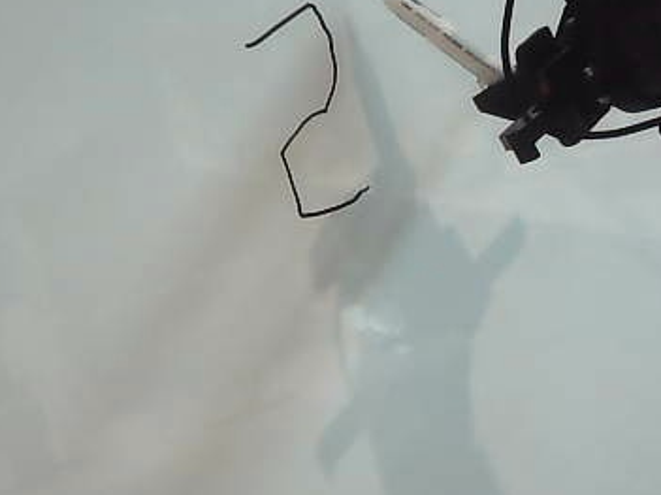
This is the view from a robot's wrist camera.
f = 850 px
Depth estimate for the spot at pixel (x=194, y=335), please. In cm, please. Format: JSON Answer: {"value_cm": 56}
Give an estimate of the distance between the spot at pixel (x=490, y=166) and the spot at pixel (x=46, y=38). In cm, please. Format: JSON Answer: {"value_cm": 32}
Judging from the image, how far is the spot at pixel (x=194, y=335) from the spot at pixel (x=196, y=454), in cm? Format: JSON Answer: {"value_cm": 8}
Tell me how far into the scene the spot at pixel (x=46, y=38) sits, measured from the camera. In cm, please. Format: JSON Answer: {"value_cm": 51}
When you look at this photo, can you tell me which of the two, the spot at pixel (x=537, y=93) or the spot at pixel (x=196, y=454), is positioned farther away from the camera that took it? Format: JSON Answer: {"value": "spot at pixel (x=196, y=454)"}
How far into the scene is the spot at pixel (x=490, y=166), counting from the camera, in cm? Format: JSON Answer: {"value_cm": 64}
